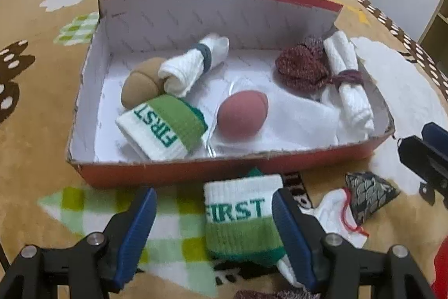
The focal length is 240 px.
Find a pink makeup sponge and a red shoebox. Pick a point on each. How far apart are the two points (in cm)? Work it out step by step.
Pink makeup sponge: pixel (242, 113), depth ≈ 18.8 cm
Red shoebox: pixel (230, 166), depth ≈ 15.8 cm
Difference in the image plane ≈ 3.9 cm
Depth difference = 18.8 − 15.8 = 3.0 cm
Distance = √(difference in the image plane² + depth difference²) = √(3.9² + 3.0²) = 4.9 cm
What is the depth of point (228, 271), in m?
0.15
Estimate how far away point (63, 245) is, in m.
0.14
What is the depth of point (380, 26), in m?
0.48
